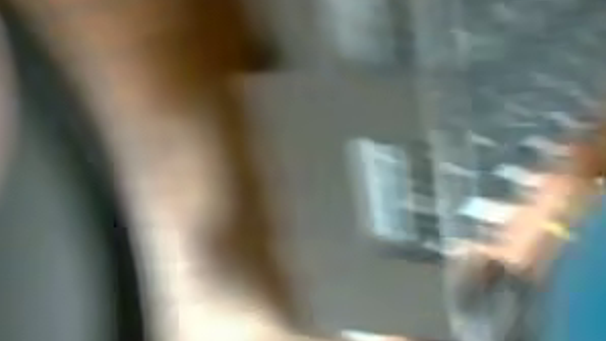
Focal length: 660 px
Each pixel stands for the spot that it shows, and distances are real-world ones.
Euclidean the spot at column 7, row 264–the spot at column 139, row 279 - 0.065 metres
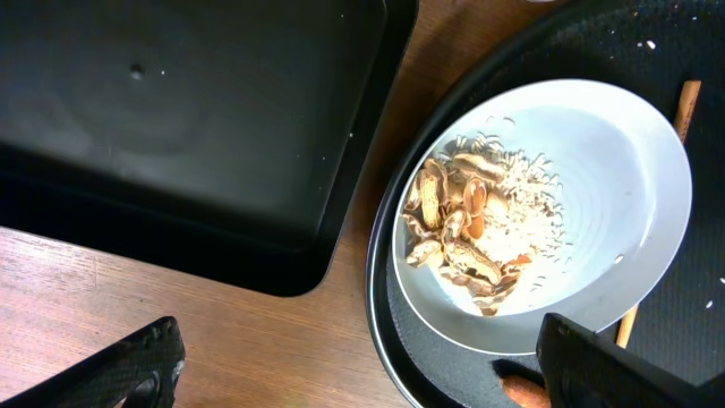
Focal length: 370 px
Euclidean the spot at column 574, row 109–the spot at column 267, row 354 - 0.271 metres
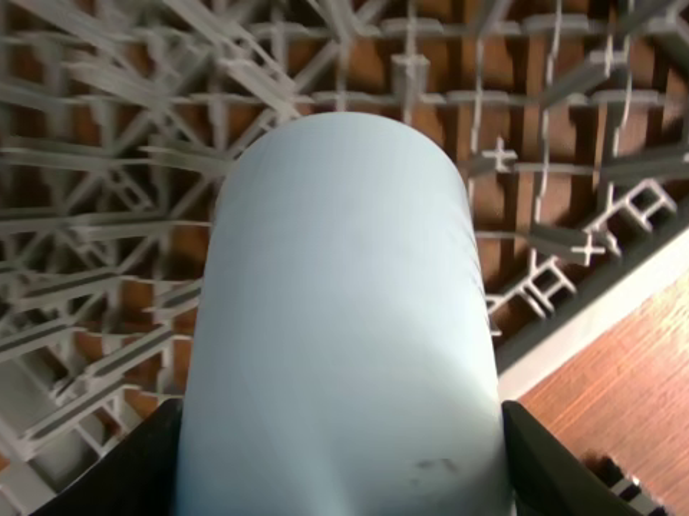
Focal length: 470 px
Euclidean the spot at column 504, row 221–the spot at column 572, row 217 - 0.038 metres
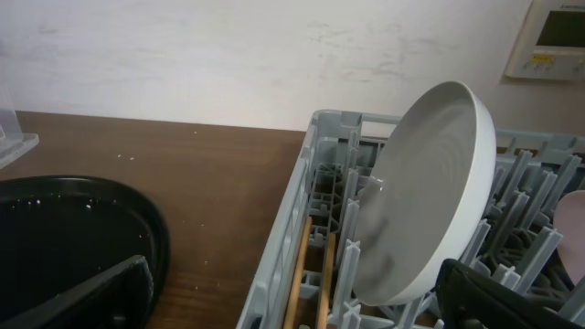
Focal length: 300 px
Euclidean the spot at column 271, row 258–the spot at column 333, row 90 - 0.453 metres
